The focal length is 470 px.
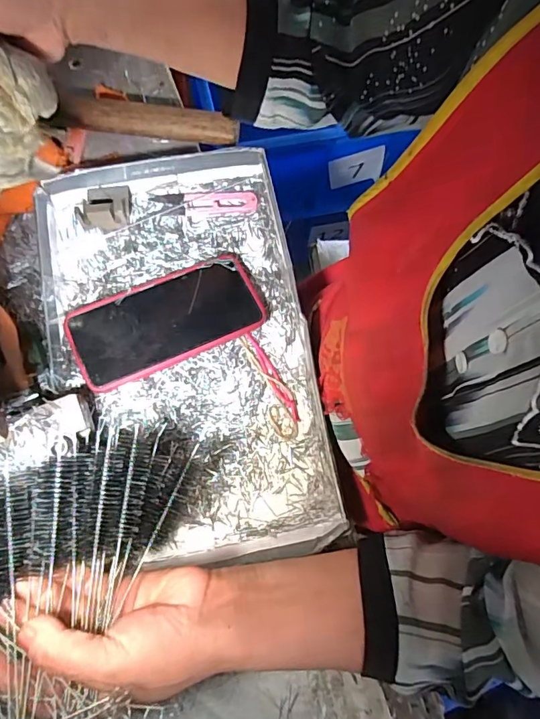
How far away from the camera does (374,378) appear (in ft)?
1.07

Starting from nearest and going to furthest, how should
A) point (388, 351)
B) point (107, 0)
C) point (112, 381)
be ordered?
point (107, 0) → point (388, 351) → point (112, 381)

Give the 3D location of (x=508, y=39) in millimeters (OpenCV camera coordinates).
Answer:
(106, -141, 206)

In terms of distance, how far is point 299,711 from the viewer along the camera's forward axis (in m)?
0.36

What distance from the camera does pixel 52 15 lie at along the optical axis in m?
0.22

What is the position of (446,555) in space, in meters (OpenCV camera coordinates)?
(0.118, 0.131, 0.312)

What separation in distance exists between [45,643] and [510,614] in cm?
25.7

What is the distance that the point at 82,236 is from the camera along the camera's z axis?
1.424ft

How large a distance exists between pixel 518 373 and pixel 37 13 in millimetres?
285

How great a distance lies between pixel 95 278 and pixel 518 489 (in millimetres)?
371

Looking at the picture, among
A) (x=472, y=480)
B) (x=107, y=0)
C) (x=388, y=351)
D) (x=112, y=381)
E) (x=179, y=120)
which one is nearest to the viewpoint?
(x=107, y=0)

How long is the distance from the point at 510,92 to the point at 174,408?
0.31 meters

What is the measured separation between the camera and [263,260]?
17.49 inches

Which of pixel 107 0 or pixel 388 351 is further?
pixel 388 351

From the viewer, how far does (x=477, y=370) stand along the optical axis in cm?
26.2

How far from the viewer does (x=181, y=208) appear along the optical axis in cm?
44.7

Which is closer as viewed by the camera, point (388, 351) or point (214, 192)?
point (388, 351)

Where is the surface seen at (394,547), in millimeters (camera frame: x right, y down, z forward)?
(85, 128, 317)

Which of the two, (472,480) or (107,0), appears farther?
(472,480)

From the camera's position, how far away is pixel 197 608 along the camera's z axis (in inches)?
10.48

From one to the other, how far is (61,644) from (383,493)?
24.4 centimetres

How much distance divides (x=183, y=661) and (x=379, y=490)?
196 millimetres

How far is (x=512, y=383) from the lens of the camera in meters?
0.24
